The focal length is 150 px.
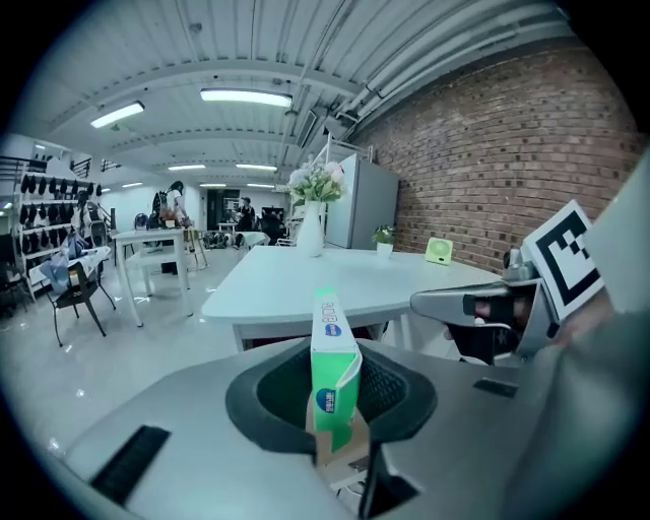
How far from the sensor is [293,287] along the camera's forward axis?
12.08 inches

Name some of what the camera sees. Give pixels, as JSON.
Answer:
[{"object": "brick wall", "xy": [488, 163]}]

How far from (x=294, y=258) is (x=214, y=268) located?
2700mm

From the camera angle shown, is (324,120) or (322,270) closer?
(322,270)

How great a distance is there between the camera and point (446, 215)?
101.4 centimetres

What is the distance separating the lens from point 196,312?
120.0 cm

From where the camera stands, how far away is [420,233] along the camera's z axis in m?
1.25

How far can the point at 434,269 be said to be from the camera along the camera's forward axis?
55.9 cm

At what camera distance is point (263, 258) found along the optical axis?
49.7 centimetres

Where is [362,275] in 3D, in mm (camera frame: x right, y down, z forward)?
(96, 42, 417)

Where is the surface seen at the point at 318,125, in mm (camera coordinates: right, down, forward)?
(-151, -2262, 2067)

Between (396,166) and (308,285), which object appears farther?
(396,166)

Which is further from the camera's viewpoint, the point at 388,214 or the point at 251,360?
the point at 388,214

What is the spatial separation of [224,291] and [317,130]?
3071mm

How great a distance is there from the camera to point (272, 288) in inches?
11.40

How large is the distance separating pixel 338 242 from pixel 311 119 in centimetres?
211.9

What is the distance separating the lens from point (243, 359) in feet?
0.25

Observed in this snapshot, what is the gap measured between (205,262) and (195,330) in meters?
1.99
